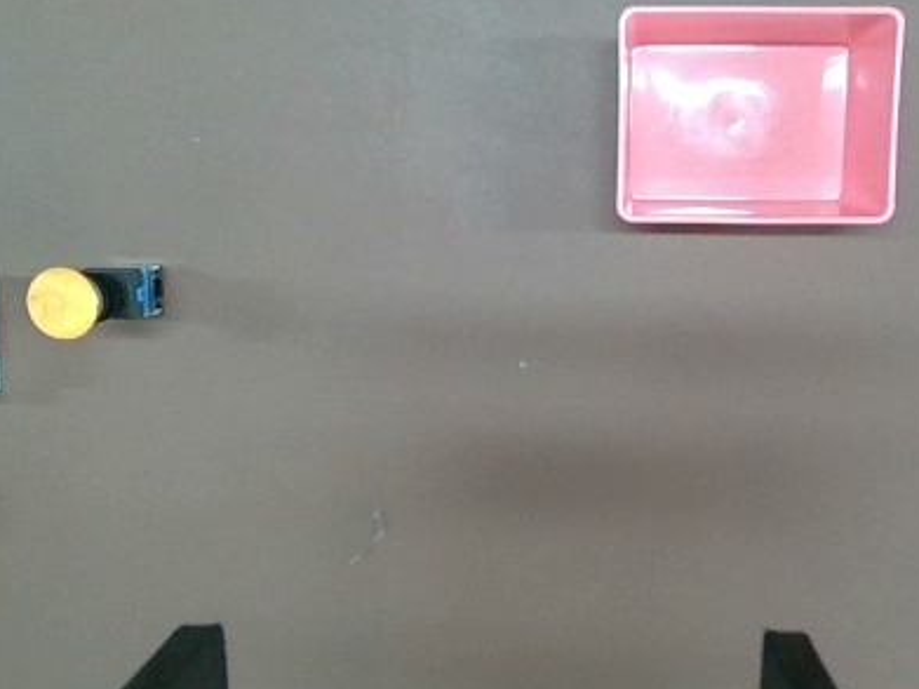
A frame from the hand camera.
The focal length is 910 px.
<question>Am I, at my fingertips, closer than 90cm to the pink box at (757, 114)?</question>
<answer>Yes</answer>
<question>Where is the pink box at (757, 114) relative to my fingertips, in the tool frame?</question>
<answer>Right by 12.9cm, up by 13.9cm, forward by 38.6cm</answer>
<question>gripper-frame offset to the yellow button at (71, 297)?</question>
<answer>Left by 24.8cm, up by 3.6cm, forward by 32.7cm</answer>
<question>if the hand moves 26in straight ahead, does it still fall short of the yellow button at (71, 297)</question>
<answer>No</answer>
